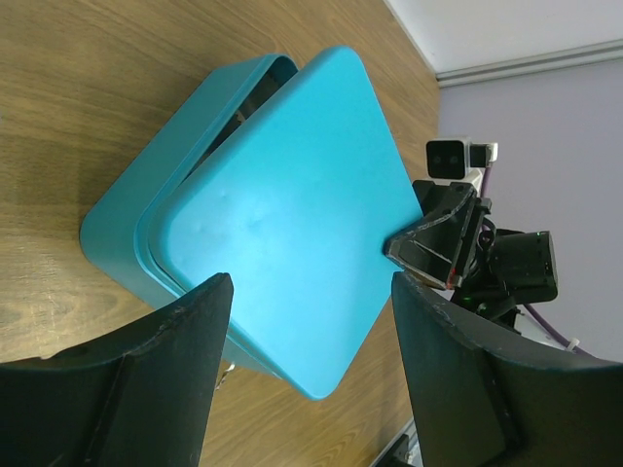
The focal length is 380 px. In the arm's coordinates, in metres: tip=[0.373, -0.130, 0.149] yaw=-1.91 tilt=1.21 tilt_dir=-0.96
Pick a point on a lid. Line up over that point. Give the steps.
Lid: at (293, 206)
Where the gripper would land: (198, 268)
Error right in the picture ≈ 0.057 m
Error up in the picture ≈ 0.032 m
Picture right, in the arm's axes = (cos(yaw), sin(yaw)) = (cos(-1.91), sin(-1.91)) = (-0.333, -0.943)
Picture up, in the arm's axes = (-sin(yaw), cos(yaw)) = (0.943, -0.333)
Move = error right × picture right + error up × picture up = 0.057 × (-0.333, -0.943) + 0.032 × (0.943, -0.333) = (0.011, -0.064) m
Goal = tip + move = (0.373, -0.130) + (0.011, -0.064) = (0.384, -0.194) m
Length of the move = √(0.011² + (-0.064)²) = 0.065 m
Already lined up (within 0.02 m)? 0.065 ≥ 0.02, so no
